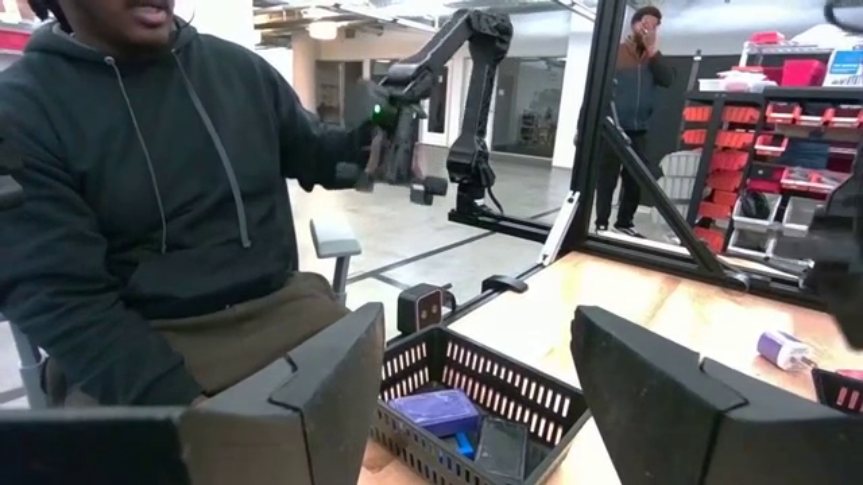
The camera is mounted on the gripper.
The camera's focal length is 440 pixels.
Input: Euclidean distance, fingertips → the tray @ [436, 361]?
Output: ~291 millimeters
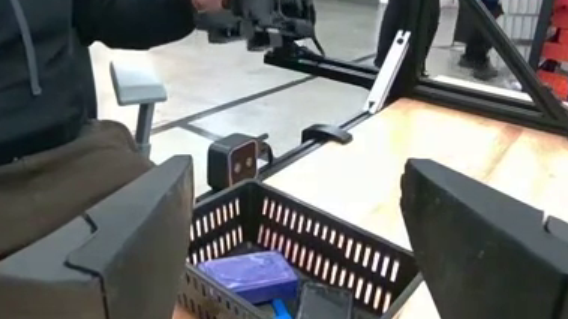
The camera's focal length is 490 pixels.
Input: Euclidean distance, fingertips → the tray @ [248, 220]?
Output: ~291 millimeters
